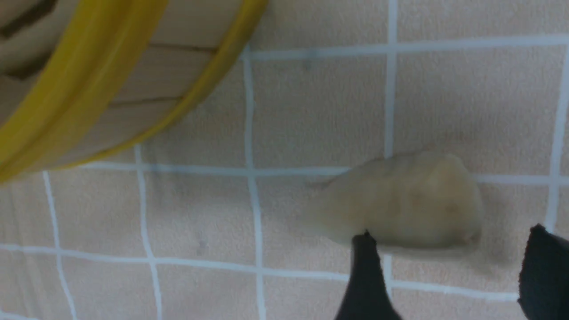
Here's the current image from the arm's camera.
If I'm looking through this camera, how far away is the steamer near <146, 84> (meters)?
0.107 meters.
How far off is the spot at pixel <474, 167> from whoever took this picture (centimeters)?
12.9 centimeters.
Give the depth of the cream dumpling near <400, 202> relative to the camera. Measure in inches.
5.2 inches.
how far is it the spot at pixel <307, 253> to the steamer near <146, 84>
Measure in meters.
0.083 meters.
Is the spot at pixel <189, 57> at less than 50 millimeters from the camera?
No.
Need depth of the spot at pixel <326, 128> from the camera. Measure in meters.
0.138 meters.
